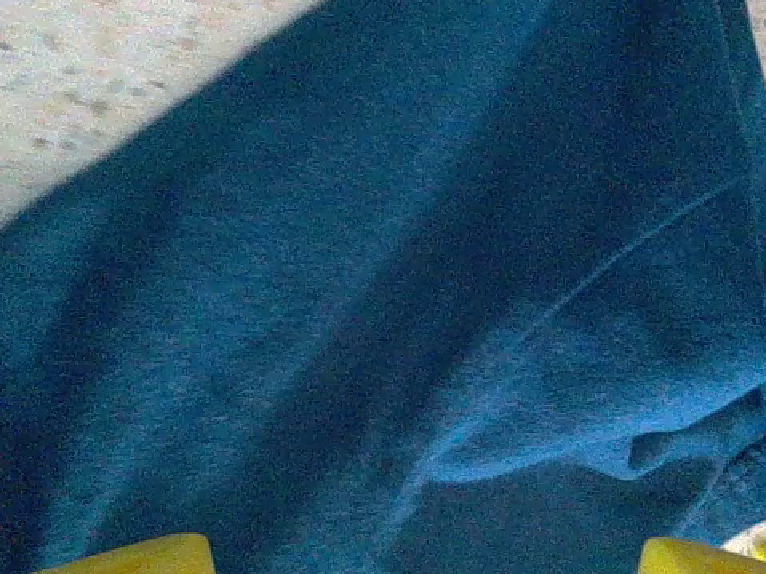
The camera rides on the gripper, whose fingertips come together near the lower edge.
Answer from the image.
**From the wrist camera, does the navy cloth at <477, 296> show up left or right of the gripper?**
Right.

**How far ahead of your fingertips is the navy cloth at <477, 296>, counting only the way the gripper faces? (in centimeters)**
5.7 centimeters.

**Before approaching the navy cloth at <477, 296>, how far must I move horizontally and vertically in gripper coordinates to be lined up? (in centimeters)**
Right by 1.1 centimeters, up by 2.0 centimeters.

